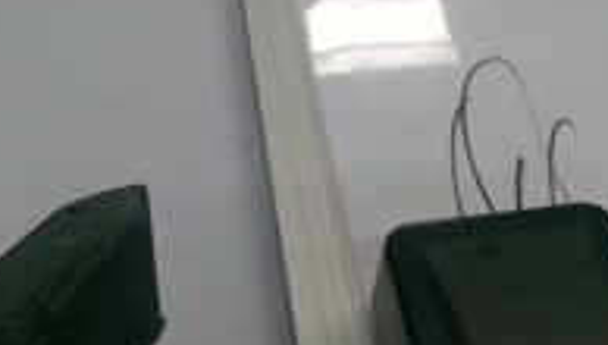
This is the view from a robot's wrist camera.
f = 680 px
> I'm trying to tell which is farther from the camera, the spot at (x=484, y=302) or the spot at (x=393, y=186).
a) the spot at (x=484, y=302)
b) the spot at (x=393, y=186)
b
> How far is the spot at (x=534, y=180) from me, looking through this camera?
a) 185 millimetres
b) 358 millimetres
a
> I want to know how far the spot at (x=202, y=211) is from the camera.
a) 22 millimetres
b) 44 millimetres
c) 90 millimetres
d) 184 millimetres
d
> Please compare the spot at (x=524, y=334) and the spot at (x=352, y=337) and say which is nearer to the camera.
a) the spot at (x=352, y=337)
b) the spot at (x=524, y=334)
b
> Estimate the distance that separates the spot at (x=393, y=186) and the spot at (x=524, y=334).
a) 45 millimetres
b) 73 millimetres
b
